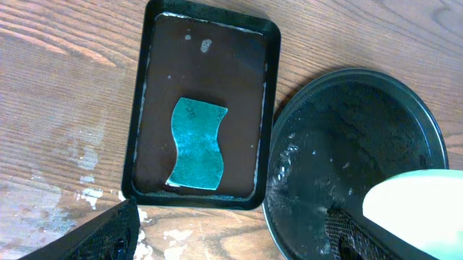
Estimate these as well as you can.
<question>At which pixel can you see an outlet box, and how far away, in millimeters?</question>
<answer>There isn't an outlet box in this view.</answer>
